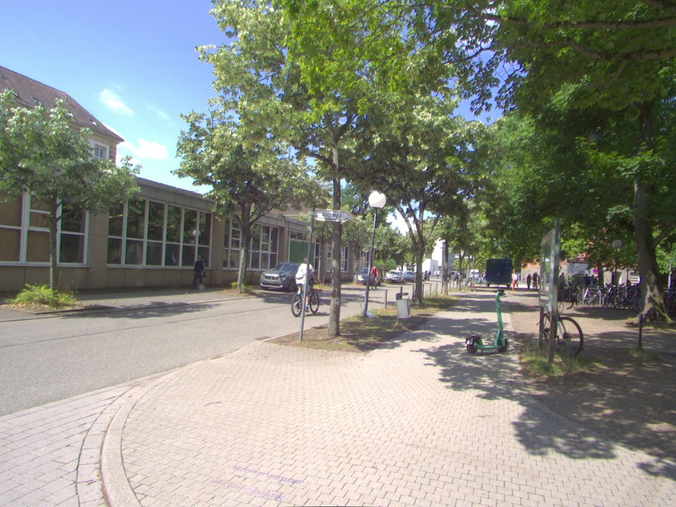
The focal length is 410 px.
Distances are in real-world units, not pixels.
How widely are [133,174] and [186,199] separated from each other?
272 inches

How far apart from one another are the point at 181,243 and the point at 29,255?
7418 mm

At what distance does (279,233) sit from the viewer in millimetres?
30697

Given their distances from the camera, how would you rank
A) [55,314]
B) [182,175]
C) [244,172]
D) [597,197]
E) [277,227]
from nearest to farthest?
[55,314], [597,197], [244,172], [182,175], [277,227]

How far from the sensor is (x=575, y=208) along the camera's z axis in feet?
44.6

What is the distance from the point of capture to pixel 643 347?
9.33 metres

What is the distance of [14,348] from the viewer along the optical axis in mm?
6716

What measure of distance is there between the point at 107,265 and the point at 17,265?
3214 mm

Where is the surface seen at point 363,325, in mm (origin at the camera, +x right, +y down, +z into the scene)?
(678, 1865, 11071)

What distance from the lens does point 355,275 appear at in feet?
127

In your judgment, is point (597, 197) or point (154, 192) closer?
point (597, 197)

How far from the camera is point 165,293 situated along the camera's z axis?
58.7 ft

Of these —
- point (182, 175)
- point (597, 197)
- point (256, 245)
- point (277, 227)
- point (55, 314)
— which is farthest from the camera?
point (277, 227)

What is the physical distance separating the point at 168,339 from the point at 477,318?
9.93 m

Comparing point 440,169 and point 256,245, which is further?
point 256,245

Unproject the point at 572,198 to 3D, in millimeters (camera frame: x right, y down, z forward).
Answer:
(7757, -1753, 13930)

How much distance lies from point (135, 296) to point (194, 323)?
22.6ft

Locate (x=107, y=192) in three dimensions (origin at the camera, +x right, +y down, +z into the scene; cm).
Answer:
(-680, -173, 1209)

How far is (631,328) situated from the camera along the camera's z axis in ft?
40.2

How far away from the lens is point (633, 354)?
795 cm

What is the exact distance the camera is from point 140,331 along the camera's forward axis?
8.85 metres

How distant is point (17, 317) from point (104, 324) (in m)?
2.34

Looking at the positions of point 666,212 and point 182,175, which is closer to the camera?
point 666,212
